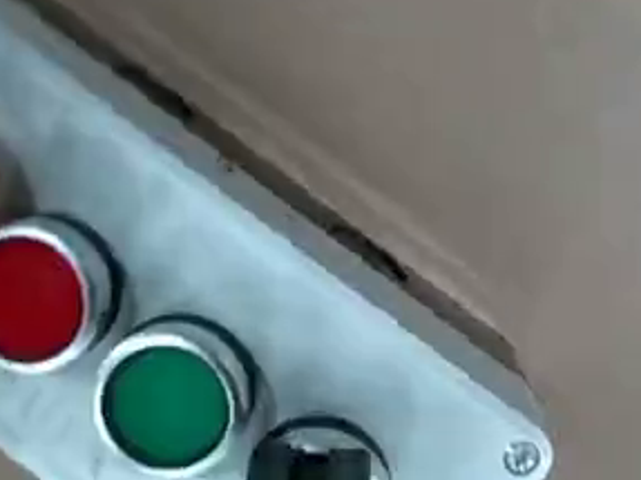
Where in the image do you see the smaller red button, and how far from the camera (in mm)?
27,298, 160 millimeters
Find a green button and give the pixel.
173,400
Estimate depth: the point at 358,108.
about 225 millimeters
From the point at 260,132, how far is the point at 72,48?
about 60 millimeters
